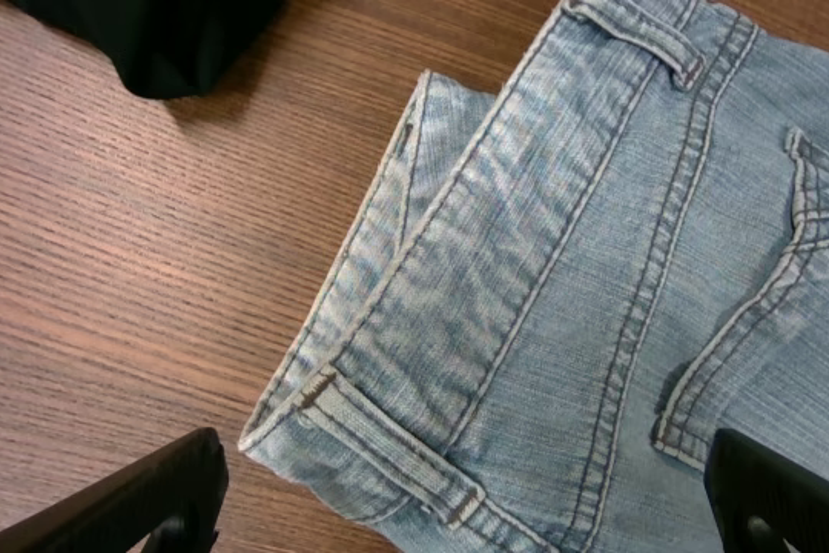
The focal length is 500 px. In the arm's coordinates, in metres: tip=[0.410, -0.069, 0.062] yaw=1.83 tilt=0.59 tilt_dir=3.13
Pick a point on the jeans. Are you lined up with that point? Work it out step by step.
Jeans: at (645, 269)
Going straight down, the gripper lands at: (428, 402)
Offset right in the image ≈ 0.080 m
Offset up in the image ≈ 0.048 m
Image right, in the arm's axes = (cos(yaw), sin(yaw)) = (cos(1.83), sin(1.83)) = (-0.256, 0.967)
Image up, in the arm's axes = (-sin(yaw), cos(yaw)) = (-0.967, -0.256)
Move = offset right * image right + offset up * image up = 0.080 * (-0.256, 0.967) + 0.048 * (-0.967, -0.256) = (-0.067, 0.065) m
New position = tip + move = (0.410, -0.069) + (-0.067, 0.065) = (0.343, -0.004) m
Distance to move = sqrt((-0.067)^2 + 0.065^2) = 0.093 m
Lined up (within 0.02 m)? 0.093 >= 0.02, so no
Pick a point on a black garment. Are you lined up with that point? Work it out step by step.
Black garment: at (174, 40)
Going straight down, the gripper lands at: (428, 402)
Offset right in the image ≈ -0.077 m
Offset up in the image ≈ 0.105 m
Image right, in the arm's axes = (cos(yaw), sin(yaw)) = (cos(1.83), sin(1.83)) = (-0.256, 0.967)
Image up, in the arm's axes = (-sin(yaw), cos(yaw)) = (-0.967, -0.256)
Move = offset right * image right + offset up * image up = -0.077 * (-0.256, 0.967) + 0.105 * (-0.967, -0.256) = (-0.082, -0.101) m
New position = tip + move = (0.410, -0.069) + (-0.082, -0.101) = (0.328, -0.170) m
Distance to move = sqrt((-0.082)^2 + (-0.101)^2) = 0.130 m
Lined up (within 0.02 m)? 0.130 >= 0.02, so no
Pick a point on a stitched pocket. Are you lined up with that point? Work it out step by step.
Stitched pocket: at (826, 374)
Going straight down, the gripper lands at: (428, 402)
Offset right in the image ≈ 0.159 m
Offset up in the image ≈ 0.009 m
Image right, in the arm's axes = (cos(yaw), sin(yaw)) = (cos(1.83), sin(1.83)) = (-0.256, 0.967)
Image up, in the arm's axes = (-sin(yaw), cos(yaw)) = (-0.967, -0.256)
Move = offset right * image right + offset up * image up = 0.159 * (-0.256, 0.967) + 0.009 * (-0.967, -0.256) = (-0.049, 0.151) m
New position = tip + move = (0.410, -0.069) + (-0.049, 0.151) = (0.361, 0.082) m
Distance to move = sqrt((-0.049)^2 + 0.151^2) = 0.159 m
Lined up (within 0.02 m)? 0.159 >= 0.02, so no
